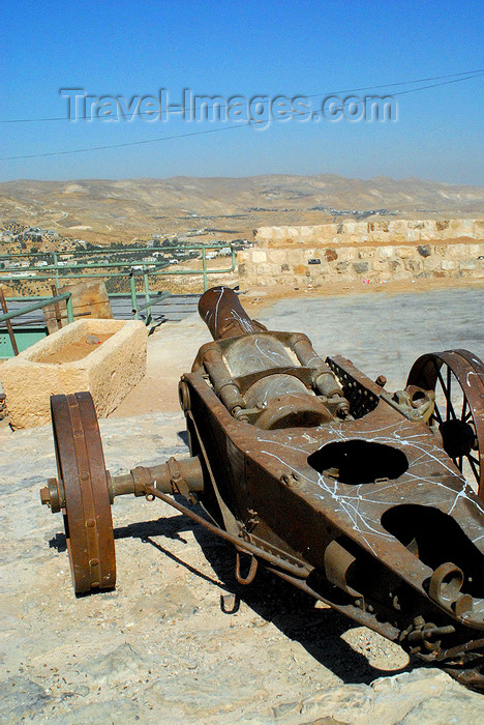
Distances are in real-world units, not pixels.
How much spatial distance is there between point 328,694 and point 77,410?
178 centimetres

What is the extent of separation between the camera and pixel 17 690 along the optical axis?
8.14 ft

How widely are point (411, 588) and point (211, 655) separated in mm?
1045

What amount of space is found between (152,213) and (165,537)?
197 ft

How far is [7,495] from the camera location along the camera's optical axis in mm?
4449

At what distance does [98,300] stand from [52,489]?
775 centimetres

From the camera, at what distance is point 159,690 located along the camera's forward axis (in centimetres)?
247

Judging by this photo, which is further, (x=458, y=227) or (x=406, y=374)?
(x=458, y=227)

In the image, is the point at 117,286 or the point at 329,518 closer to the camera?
the point at 329,518

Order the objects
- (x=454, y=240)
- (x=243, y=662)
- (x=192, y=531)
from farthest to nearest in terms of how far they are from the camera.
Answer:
(x=454, y=240) → (x=192, y=531) → (x=243, y=662)

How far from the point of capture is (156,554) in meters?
3.68

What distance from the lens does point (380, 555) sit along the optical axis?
221cm

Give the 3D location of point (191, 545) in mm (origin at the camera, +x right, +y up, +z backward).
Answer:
(-300, -1093, -3797)

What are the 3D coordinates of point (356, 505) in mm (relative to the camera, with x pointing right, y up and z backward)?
(447, -560, -2479)

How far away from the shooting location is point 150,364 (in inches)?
338

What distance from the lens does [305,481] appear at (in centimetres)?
264

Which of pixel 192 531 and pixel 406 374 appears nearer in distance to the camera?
pixel 192 531

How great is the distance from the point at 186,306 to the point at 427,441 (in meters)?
10.5

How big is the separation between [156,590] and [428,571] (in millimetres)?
1649

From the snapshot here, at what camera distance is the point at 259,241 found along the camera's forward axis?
52.9 ft

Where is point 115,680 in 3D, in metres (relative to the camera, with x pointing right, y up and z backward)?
(-0.51, -1.27, -2.54)

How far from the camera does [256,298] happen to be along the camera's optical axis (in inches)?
515

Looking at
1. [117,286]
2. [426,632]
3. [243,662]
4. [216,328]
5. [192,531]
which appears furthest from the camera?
[117,286]
